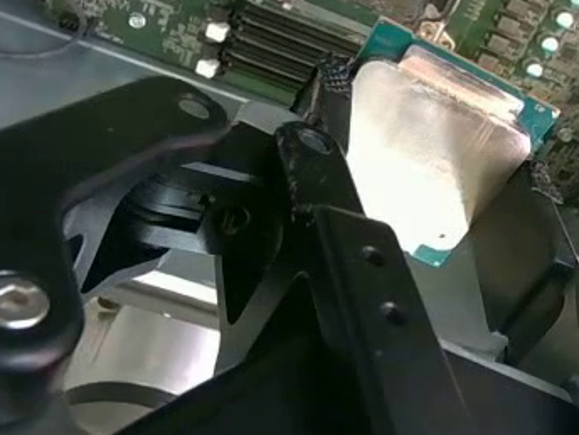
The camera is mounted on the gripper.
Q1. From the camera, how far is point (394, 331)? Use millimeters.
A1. 75 mm

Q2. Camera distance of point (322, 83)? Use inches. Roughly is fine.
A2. 5 in

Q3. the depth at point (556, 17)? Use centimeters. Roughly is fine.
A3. 30 cm

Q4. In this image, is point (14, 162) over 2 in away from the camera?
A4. Yes

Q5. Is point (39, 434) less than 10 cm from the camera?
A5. Yes

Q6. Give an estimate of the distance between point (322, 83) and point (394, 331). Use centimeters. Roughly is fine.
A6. 7 cm

